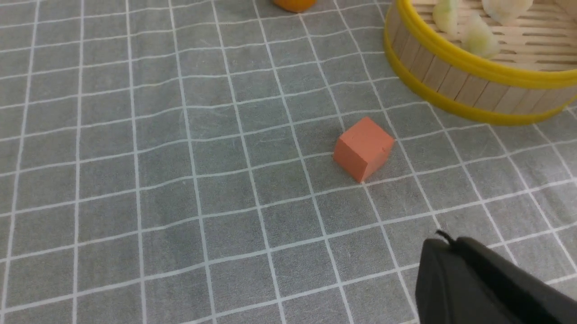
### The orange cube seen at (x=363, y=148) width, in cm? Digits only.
4.7

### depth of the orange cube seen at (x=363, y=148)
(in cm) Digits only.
33.6

